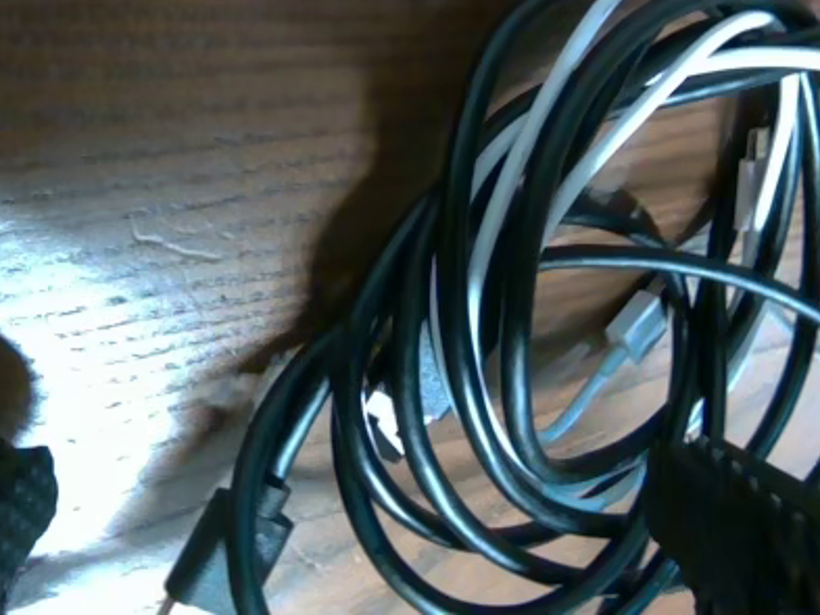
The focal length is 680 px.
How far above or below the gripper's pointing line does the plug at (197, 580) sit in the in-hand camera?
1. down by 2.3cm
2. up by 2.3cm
1.

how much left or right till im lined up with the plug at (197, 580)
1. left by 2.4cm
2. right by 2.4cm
1.

